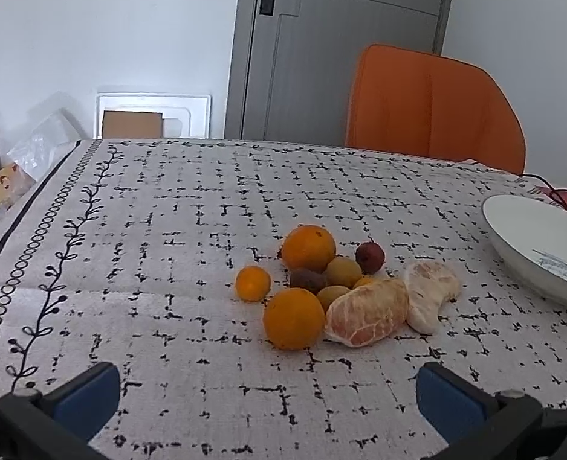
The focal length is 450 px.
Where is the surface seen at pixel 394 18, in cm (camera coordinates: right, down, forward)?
(46.7, -89.5, 171.0)

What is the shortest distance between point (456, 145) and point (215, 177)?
684 millimetres

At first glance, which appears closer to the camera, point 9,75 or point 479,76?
point 479,76

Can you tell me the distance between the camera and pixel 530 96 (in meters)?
1.275

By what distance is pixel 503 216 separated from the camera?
46.0 centimetres

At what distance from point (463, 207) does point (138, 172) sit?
388 millimetres

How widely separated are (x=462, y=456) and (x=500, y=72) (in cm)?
166.5

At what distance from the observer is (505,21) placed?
4.447 ft

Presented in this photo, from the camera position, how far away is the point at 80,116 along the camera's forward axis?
1.687 meters

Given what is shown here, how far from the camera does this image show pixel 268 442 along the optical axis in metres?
0.211

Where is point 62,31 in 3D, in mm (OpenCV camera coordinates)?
(-862, -803, 1505)

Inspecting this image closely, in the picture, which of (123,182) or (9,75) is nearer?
(123,182)

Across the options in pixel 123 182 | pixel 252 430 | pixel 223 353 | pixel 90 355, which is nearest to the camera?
pixel 252 430

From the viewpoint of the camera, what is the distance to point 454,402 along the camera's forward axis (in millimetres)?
107

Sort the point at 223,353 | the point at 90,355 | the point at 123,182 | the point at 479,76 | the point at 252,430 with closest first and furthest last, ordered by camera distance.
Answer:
1. the point at 252,430
2. the point at 90,355
3. the point at 223,353
4. the point at 123,182
5. the point at 479,76

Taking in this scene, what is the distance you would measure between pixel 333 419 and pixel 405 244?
0.743 ft

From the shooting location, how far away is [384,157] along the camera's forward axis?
653 mm

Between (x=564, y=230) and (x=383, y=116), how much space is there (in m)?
0.470

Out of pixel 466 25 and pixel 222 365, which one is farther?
pixel 466 25

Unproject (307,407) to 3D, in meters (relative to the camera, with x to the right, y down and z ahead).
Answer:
(0.014, 0.098, 0.236)

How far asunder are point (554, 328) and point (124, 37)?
172.6 cm

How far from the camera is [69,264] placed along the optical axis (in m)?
0.316

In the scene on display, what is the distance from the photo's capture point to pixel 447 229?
46.3 centimetres
